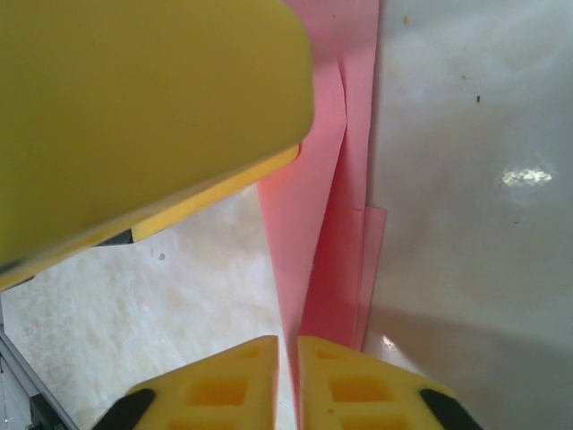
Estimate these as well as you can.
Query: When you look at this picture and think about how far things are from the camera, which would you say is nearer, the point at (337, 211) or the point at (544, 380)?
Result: the point at (544, 380)
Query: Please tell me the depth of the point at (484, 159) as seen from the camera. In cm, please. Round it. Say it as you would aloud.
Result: eight centimetres
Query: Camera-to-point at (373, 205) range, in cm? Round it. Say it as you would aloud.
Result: ten centimetres
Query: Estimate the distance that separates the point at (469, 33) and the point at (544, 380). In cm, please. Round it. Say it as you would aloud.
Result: eight centimetres
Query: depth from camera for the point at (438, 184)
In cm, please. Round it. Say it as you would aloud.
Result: nine centimetres
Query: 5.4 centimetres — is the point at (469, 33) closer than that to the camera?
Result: no
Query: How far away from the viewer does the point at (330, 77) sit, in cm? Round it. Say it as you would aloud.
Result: ten centimetres
